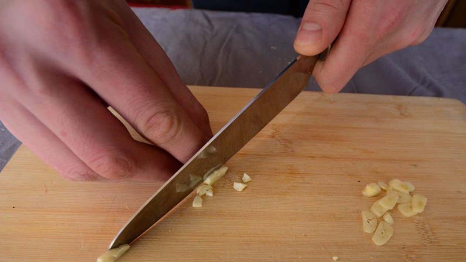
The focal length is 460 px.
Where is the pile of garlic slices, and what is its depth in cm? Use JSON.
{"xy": [388, 204], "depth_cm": 31.0}
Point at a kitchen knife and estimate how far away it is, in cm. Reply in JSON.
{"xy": [220, 146], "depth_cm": 29.6}
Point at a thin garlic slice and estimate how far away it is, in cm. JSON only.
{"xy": [112, 255], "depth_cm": 26.9}
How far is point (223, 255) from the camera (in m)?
0.281
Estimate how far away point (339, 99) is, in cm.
38.4
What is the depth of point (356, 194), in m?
0.320
